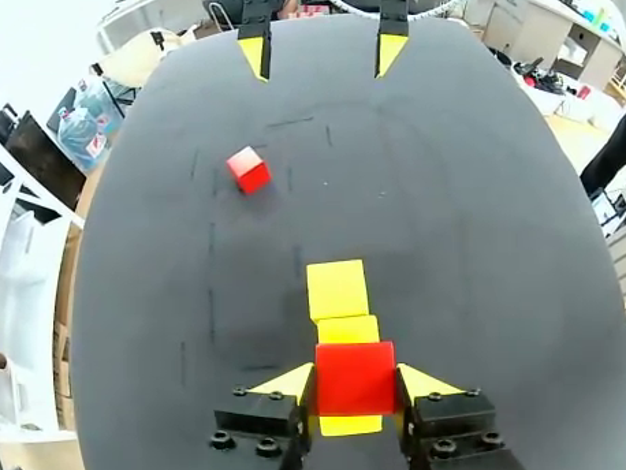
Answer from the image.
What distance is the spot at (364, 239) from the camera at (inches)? around 10.1 inches
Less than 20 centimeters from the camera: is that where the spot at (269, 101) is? no
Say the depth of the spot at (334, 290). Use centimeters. around 14.9 centimeters
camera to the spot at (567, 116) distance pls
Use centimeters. around 133.3 centimeters
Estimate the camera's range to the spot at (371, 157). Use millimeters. around 299 millimeters
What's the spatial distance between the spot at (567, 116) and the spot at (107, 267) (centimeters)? around 247.3 centimeters
